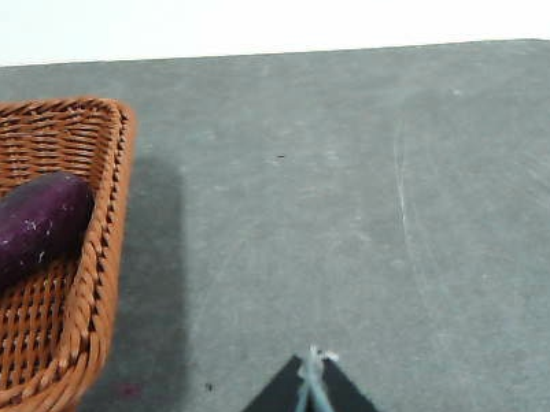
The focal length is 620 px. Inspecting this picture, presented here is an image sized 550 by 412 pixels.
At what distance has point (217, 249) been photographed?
0.385 m

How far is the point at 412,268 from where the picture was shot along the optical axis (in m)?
0.360

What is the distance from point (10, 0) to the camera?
67.5cm

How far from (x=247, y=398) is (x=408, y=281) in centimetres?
12.3

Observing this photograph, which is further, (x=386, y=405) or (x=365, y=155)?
(x=365, y=155)

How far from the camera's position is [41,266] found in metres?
0.341

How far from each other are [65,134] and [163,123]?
0.462 feet

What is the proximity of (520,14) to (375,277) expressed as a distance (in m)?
0.517

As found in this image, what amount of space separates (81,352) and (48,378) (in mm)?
14

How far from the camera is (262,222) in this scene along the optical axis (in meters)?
0.411

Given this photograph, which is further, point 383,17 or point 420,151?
point 383,17

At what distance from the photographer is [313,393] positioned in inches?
4.20

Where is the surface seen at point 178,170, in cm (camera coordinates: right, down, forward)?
(-7.3, -2.7, 48.0)

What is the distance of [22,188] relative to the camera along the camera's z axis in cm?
35.1

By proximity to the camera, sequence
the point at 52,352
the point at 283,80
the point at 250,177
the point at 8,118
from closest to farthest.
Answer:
the point at 52,352 → the point at 8,118 → the point at 250,177 → the point at 283,80

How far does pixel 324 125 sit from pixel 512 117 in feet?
0.555

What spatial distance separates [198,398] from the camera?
11.01 inches

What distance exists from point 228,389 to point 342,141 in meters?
0.283

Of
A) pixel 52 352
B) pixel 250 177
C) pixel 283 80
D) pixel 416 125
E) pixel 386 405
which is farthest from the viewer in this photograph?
pixel 283 80

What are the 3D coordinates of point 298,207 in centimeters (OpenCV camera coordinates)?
(1.6, 0.1, 42.6)

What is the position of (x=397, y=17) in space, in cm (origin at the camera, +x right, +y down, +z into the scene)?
(14.0, -21.7, 72.0)

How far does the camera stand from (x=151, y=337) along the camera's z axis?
0.318 metres

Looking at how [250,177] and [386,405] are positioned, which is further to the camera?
[250,177]
